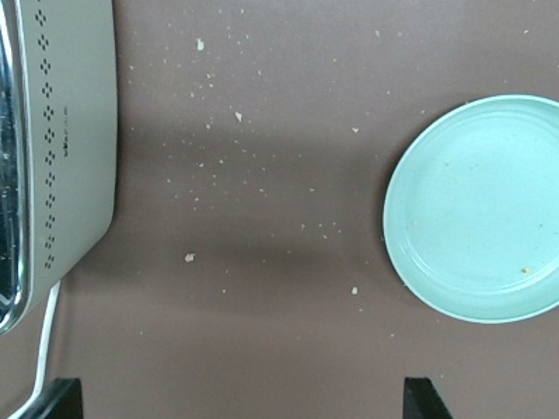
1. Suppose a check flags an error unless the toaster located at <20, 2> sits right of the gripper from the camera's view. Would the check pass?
no
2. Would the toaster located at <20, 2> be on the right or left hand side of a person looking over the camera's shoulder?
left
